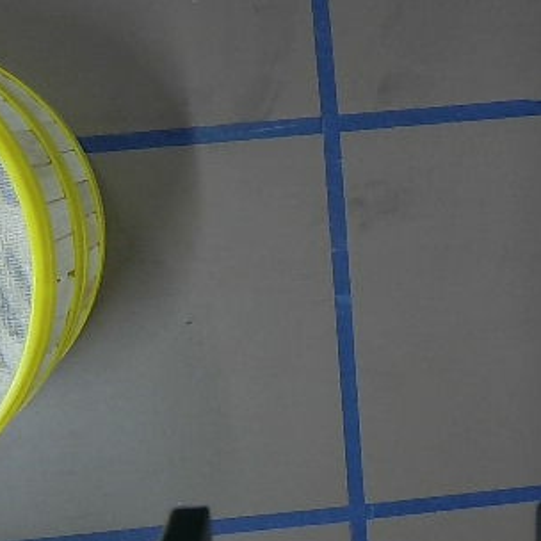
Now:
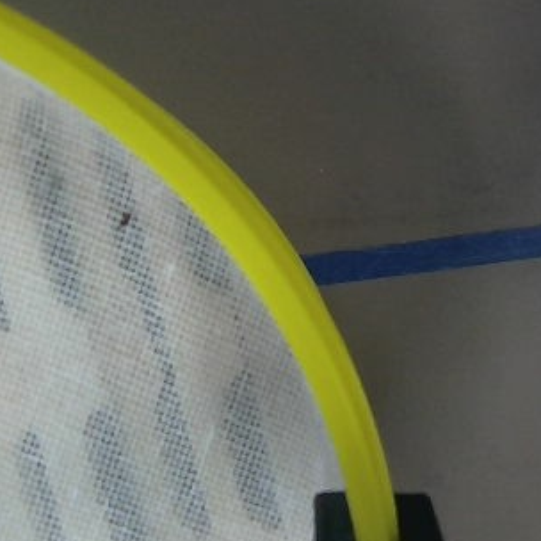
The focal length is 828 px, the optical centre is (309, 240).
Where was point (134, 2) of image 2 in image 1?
[1, 1]
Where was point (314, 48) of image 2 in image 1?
[93, 27]
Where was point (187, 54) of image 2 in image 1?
[28, 28]
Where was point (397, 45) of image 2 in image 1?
[137, 26]
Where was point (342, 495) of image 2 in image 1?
on the gripper
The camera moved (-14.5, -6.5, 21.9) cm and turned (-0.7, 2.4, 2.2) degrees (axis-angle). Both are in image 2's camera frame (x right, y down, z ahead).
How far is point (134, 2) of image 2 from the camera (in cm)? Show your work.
In image 1: (1, 1)
Lens distortion: small
Without the rotation = (1, 1) rotated by (0.7, -2.4, -2.2) degrees = (-50, -1)
Disparity in x = -50 − 134 = -184 px
Pixels from centre = -50 − 309 = -359 px
Depth = (focal length × move right − pixels from centre × move ahead) / disparity = (828 × (-14.5) − (-359) × 21.9) / (-184) = (-12006 − (-7862.1)) / (-184) = -4143.9 / (-184) = 22.5 cm
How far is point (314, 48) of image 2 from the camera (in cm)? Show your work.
In image 1: (93, 27)
Lens distortion: small
Without the rotation = (93, 27) rotated by (0.7, -2.4, -2.2) degrees = (46, 23)
Disparity in x = 46 − 314 = -268 px
Pixels from centre = 46 − 309 = -263 px
Depth = (focal length × move right − pixels from centre × move ahead) / disparity = (828 × (-14.5) − (-263) × 21.9) / (-268) = (-12006 − (-5759.7)) / (-268) = -6246.3 / (-268) = 23.3 cm
